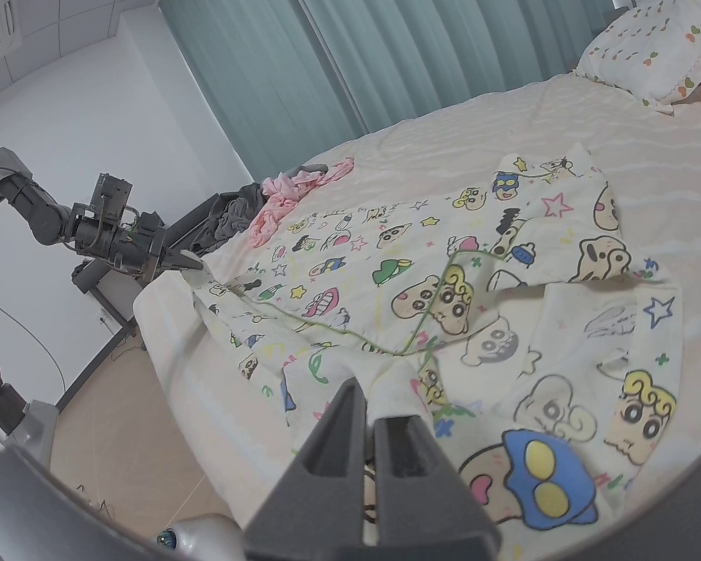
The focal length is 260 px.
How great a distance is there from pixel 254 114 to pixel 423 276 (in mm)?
2492

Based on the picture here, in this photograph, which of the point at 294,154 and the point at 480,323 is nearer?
the point at 480,323

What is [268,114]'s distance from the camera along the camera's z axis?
1916mm

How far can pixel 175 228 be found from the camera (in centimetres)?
219.0

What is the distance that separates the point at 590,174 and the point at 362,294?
256mm

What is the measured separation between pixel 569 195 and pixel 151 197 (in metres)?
3.013

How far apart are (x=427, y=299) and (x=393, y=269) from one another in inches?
2.67

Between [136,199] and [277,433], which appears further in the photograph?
[136,199]

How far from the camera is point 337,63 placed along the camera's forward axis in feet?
4.391

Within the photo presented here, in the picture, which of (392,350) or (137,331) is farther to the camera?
(137,331)

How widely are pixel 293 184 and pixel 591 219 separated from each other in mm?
772

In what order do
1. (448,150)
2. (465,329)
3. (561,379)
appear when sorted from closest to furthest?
(561,379) → (465,329) → (448,150)

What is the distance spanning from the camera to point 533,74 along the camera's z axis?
87.0 cm

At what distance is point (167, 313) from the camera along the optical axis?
0.572m

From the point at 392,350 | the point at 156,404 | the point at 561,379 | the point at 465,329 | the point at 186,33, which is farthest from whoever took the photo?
the point at 186,33

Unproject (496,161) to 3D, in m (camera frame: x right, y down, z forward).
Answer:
(0.240, -0.188, 0.351)

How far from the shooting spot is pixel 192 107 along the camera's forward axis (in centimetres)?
204.8

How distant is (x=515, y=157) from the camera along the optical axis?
283mm

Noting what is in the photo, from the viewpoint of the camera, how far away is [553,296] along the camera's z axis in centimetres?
14.8

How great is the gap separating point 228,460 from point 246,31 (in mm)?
2507

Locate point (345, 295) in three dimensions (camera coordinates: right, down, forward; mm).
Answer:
(-6, 17, 284)

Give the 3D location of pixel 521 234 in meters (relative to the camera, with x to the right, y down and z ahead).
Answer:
(0.133, -0.033, 0.173)

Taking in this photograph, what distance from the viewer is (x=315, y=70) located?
1435mm
